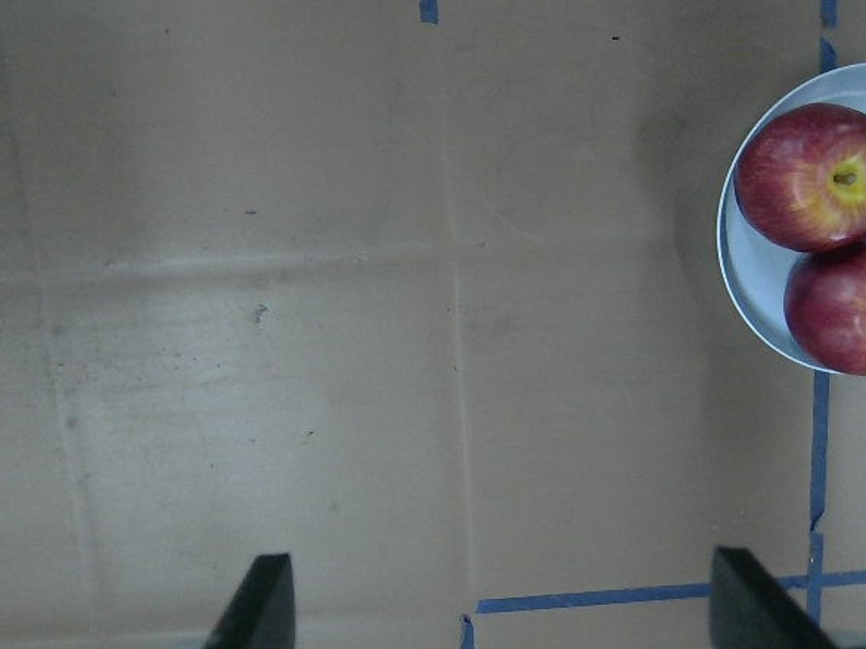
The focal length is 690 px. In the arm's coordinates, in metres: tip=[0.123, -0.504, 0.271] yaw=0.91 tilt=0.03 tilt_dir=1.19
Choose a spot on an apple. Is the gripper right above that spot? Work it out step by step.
Apple: at (816, 179)
Where the gripper would land: (456, 373)
Offset right in the image ≈ 0.184 m
Offset up in the image ≈ 0.109 m
Image right, in the arm's axes = (cos(yaw), sin(yaw)) = (cos(0.91), sin(0.91)) = (0.614, 0.790)
Image up, in the arm's axes = (-sin(yaw), cos(yaw)) = (-0.790, 0.614)
Move = offset right × image right + offset up × image up = 0.184 × (0.614, 0.790) + 0.109 × (-0.790, 0.614) = (0.027, 0.212) m
Target = tip + move = (0.123, -0.504) + (0.027, 0.212) = (0.150, -0.292) m
Length of the move = √(0.027² + 0.212²) = 0.214 m
Lined up (within 0.02 m)? 0.214 ≥ 0.02, so no
